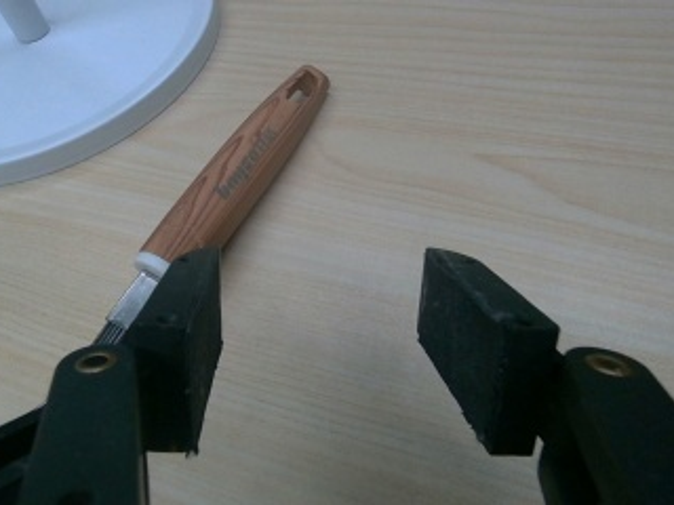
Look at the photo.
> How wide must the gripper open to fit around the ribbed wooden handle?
about 2.2 cm
